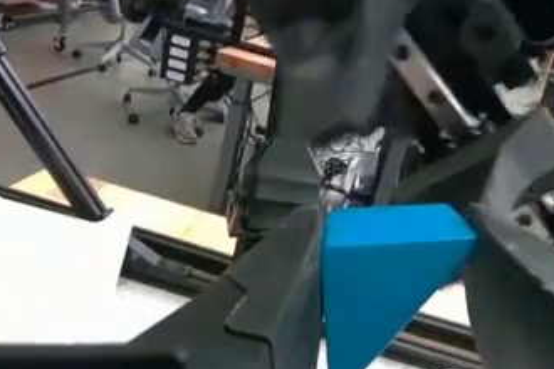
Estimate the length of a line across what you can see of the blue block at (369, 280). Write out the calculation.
True size ≈ 2.1 cm
Opposite edges: (324, 236), (410, 321)
Apparent size = sqrt((410 - 324)^2 + (321 - 236)^2) = 121 px
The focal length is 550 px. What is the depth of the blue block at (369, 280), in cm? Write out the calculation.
Depth = focal length * true size / apparent size = 550 * 2.1 / 121 = 9.5 cm
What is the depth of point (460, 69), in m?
0.193
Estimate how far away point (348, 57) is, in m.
0.131
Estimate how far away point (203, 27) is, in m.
1.931
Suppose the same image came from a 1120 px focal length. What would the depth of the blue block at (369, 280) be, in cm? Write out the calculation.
Depth = focal length * true size / apparent size = 1120 * 2.1 / 121 = 19.4 cm
